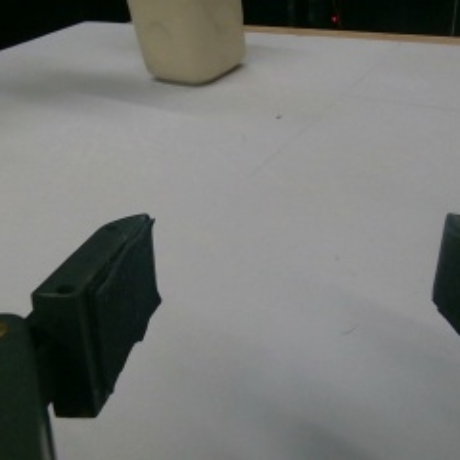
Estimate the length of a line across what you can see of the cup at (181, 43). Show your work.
Actual size ≈ 9.6 cm
Endpoints: (138, 43), (244, 43)
Apparent size = 244 - 138 = 106 px
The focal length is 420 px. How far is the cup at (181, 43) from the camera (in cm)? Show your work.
Depth = focal length × actual size / apparent size = 420 × 9.6 / 106 = 38.0 cm
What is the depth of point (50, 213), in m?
0.241
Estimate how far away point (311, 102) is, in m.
0.327
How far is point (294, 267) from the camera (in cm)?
19.0
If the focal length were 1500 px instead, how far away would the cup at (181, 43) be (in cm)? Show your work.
Depth = focal length × actual size / apparent size = 1500 × 9.6 / 106 = 135.8 cm
